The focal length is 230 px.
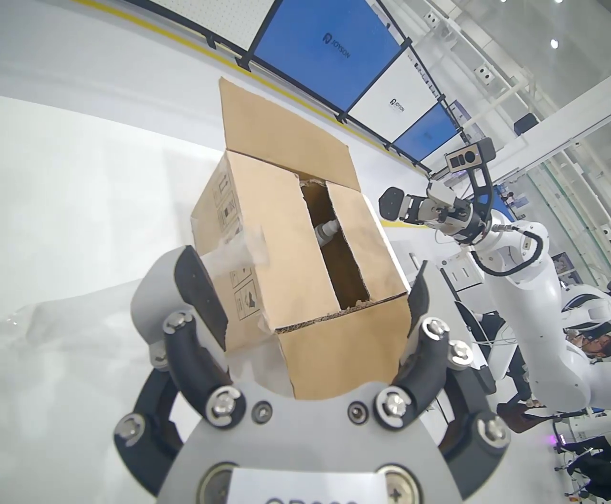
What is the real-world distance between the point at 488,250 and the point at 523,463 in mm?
3461

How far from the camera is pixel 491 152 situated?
32.2 centimetres

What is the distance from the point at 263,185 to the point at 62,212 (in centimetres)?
26.4

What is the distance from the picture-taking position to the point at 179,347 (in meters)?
0.07

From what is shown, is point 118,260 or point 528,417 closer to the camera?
point 118,260

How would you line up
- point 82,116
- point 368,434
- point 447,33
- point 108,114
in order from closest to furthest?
point 368,434 < point 82,116 < point 108,114 < point 447,33

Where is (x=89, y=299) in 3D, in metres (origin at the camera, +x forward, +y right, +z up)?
(0.256, -0.263, -0.057)

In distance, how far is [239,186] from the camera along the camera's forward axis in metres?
0.27

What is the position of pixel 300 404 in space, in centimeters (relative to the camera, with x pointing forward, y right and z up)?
(6.2, -0.3, -4.2)

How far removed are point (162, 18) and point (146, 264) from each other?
7.715ft

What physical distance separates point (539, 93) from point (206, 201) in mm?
6569

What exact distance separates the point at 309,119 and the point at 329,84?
474 mm

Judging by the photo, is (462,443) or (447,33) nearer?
(462,443)

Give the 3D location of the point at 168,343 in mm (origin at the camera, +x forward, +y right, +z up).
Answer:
(74, -48, -31)

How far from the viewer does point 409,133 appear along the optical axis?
139.12 inches

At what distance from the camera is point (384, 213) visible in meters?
0.40

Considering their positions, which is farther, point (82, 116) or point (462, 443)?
point (82, 116)

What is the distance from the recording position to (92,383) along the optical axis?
8.90 inches

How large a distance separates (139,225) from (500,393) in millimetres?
3084

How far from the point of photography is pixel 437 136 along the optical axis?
12.393 feet

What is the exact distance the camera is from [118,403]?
0.23 m

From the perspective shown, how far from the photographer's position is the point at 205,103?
1.49 meters

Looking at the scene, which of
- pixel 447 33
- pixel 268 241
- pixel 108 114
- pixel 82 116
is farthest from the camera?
pixel 447 33
